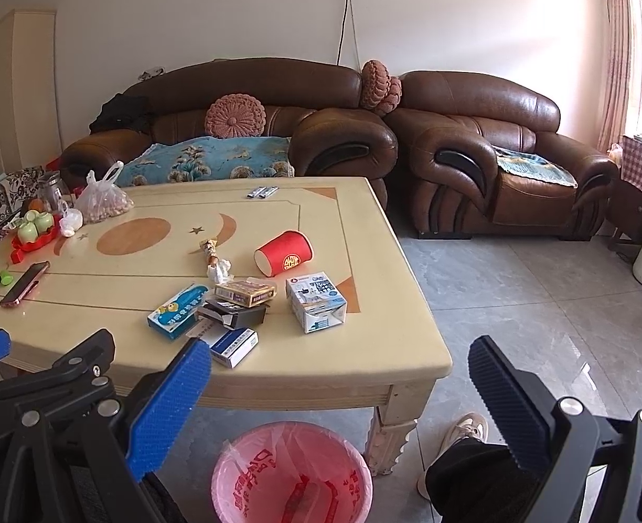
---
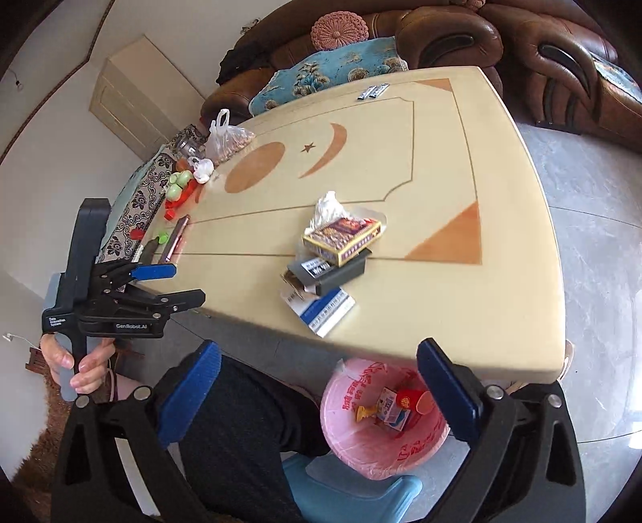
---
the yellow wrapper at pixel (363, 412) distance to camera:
0.5 m
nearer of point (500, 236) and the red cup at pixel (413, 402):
point (500, 236)
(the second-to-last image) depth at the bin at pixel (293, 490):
0.6 m
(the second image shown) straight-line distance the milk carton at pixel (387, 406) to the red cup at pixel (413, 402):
0.1 m
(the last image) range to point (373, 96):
0.5 m
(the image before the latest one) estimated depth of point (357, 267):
0.6 m
